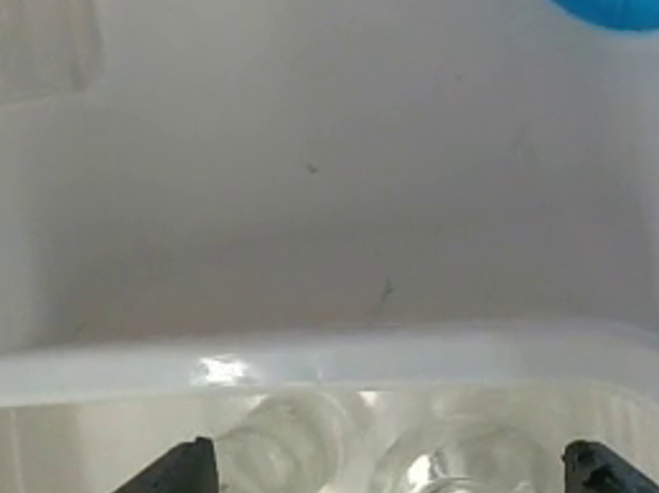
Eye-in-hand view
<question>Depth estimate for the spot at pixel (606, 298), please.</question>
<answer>381mm</answer>
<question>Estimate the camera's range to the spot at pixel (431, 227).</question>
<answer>398mm</answer>
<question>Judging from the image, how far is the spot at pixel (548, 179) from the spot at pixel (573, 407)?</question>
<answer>91mm</answer>
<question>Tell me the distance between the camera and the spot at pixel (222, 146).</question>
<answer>418mm</answer>
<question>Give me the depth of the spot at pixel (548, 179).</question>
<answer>384mm</answer>
